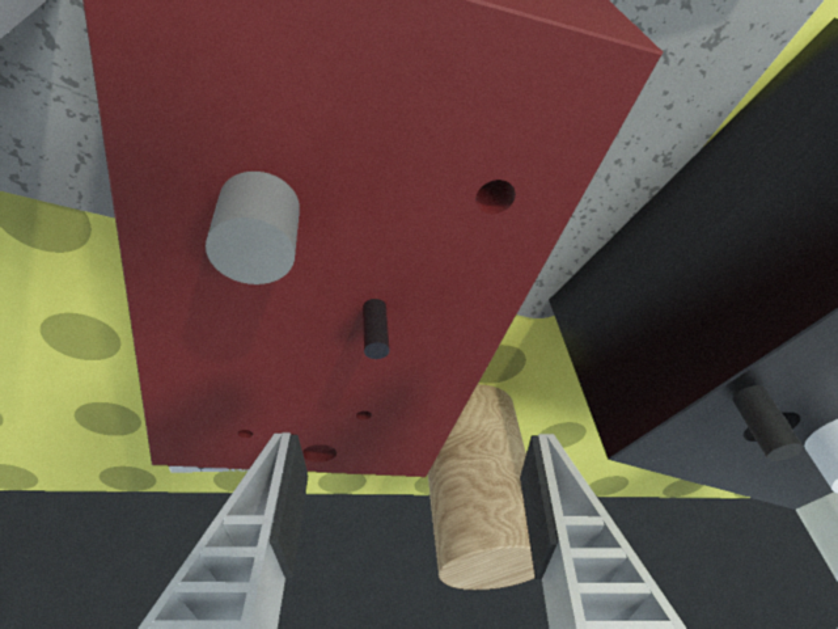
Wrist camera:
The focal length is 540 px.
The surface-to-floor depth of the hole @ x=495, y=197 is 1 cm.
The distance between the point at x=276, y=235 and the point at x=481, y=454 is 15 cm.
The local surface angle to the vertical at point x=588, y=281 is 0°.
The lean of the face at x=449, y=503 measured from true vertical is 0°.
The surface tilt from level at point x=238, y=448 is 0°.
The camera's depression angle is 44°.
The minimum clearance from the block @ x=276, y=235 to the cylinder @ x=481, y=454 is 1 cm.
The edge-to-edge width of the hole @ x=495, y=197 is 1 cm.
